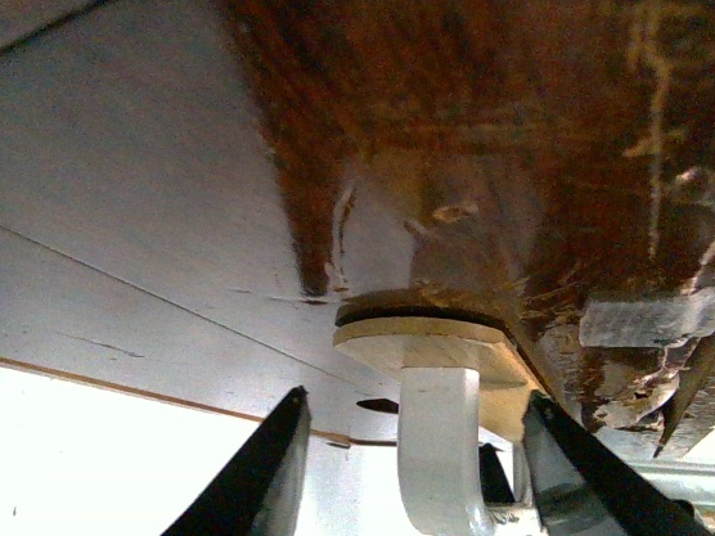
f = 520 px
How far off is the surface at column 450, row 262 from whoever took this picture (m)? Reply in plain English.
The camera is 0.070 meters from the surface at column 450, row 262.
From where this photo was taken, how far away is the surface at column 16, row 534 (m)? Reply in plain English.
Roughly 0.154 meters from the viewpoint.
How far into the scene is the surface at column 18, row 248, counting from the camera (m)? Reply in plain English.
0.074 meters, roughly.
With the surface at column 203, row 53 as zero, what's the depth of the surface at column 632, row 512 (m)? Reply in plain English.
Something like 0.025 meters.
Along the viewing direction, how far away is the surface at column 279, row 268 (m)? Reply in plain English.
It's about 0.076 meters away.
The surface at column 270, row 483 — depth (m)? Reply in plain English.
Somewhere near 0.072 meters.
